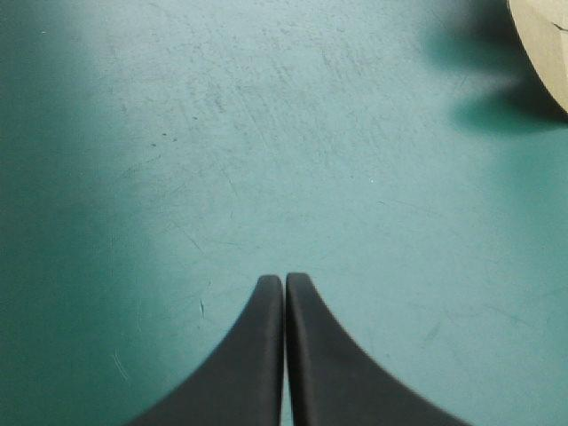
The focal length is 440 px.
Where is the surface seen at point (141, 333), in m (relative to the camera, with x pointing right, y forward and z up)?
(-0.081, 0.256, -0.083)

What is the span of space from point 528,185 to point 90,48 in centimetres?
38.5

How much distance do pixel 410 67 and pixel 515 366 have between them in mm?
272

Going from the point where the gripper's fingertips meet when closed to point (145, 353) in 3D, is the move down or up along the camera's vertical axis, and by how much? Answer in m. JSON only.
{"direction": "down", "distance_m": 0.061}

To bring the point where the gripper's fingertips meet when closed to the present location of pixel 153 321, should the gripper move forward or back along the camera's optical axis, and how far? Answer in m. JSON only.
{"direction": "forward", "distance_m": 0.141}

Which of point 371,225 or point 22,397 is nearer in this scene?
point 22,397

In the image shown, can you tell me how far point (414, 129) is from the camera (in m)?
0.373

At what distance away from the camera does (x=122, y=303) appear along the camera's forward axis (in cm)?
26.5

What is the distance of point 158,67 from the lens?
38.6 centimetres

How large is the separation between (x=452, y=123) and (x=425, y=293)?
0.165m

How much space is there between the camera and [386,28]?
0.450 meters

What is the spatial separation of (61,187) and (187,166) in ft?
0.284

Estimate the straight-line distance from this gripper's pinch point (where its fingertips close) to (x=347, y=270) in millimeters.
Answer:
178

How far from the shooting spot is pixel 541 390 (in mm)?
261

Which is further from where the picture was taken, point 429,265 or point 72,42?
point 72,42

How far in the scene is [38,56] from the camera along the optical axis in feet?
1.242

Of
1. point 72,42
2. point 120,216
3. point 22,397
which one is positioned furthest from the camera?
point 72,42

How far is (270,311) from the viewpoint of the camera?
94 millimetres

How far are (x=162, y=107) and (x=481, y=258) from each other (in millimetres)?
267

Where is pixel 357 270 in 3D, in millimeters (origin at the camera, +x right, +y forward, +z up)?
(51, 293, -53)

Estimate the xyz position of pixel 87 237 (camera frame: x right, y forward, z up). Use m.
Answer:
(-0.126, 0.287, -0.030)

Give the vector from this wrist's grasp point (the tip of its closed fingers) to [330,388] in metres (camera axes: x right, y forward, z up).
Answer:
(0.006, -0.053, 0.002)

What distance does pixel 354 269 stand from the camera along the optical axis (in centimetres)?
29.3

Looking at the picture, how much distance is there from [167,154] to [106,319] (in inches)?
5.02

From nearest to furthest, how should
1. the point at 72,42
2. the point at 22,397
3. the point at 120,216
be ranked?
1. the point at 22,397
2. the point at 120,216
3. the point at 72,42

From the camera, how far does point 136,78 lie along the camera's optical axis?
14.76 inches

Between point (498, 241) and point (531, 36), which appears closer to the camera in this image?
point (498, 241)
